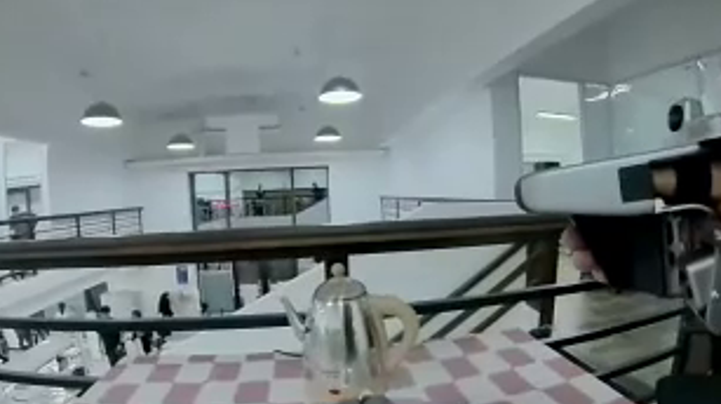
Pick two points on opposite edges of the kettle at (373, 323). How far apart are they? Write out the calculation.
Real span ≈ 20.1 cm
Opposite edges: (304, 346), (413, 310)
Span in the image = √((413 - 304)² + (346 - 310)²) = 115 px
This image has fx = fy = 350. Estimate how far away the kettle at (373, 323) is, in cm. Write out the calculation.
Distance from the camera = focal length × real span / span in the image = 350 × 20.1 / 115 = 61.2 cm
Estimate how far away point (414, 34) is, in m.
4.490
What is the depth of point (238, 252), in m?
0.832
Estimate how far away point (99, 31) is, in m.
3.644
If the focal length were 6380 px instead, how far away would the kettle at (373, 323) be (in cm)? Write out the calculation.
Distance from the camera = focal length × real span / span in the image = 6380 × 20.1 / 115 = 1115.1 cm
